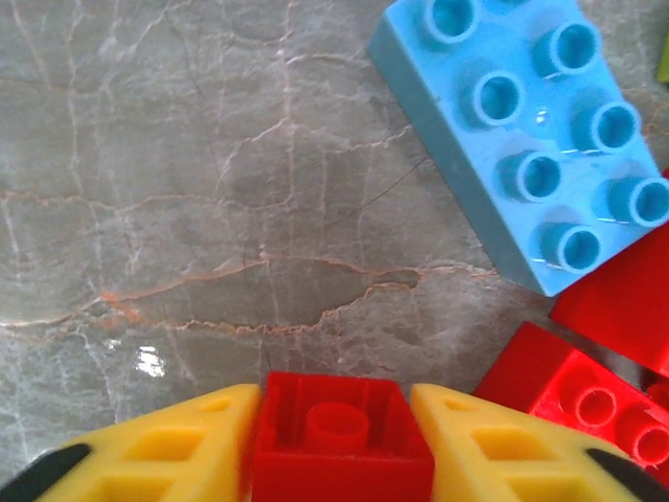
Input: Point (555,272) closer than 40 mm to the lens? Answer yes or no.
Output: no
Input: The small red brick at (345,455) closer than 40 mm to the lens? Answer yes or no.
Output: no
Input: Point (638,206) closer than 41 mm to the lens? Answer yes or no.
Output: no
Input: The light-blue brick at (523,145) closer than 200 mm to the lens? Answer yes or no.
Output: yes
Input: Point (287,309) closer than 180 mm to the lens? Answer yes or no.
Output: yes
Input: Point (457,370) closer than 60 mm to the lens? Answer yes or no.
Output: no
